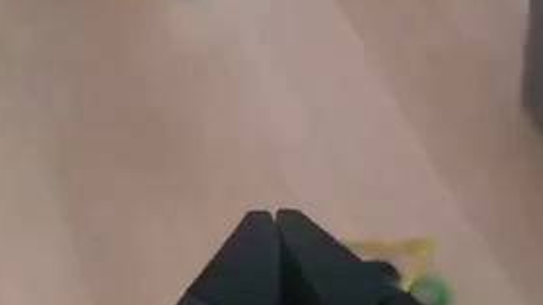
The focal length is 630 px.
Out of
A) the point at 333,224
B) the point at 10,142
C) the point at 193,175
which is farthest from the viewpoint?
the point at 10,142

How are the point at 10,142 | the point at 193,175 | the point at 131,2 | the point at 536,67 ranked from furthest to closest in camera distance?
the point at 131,2 > the point at 10,142 > the point at 193,175 > the point at 536,67

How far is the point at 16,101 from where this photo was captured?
38.5 centimetres

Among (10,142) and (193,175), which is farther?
(10,142)

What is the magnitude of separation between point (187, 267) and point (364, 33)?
16.6 centimetres

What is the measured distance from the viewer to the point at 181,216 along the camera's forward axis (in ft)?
1.095

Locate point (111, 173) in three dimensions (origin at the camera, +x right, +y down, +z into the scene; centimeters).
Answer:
(-9.1, 1.2, 35.2)

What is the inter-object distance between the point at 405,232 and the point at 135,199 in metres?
0.142

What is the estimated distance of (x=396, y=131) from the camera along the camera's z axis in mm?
339

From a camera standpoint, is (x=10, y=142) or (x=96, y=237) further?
(x=10, y=142)

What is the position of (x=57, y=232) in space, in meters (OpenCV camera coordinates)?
(-0.119, 0.044, 0.340)

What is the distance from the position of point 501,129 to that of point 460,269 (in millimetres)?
77

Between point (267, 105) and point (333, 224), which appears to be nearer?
point (333, 224)

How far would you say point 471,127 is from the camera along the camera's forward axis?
0.334m

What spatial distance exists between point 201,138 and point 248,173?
0.035 m

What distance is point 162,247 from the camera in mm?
327

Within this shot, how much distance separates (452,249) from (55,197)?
8.37 inches

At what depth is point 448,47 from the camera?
35.7 centimetres

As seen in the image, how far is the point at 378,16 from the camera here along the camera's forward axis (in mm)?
374

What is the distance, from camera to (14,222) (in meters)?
0.346

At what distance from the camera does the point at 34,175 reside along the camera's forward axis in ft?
1.175

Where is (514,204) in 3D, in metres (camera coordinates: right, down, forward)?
(0.114, 0.025, 0.313)

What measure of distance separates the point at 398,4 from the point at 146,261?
20.4 centimetres
